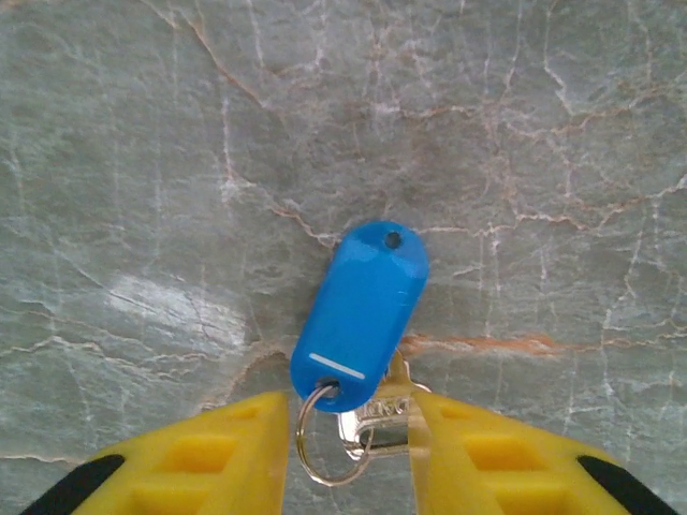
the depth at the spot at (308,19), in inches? approximately 3.5 inches
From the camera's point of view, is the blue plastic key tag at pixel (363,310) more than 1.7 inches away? yes
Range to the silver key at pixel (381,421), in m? approximately 0.109 metres
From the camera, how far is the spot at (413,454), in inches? approximately 3.5 inches
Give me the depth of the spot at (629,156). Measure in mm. approximately 93 millimetres
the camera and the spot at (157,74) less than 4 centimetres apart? no
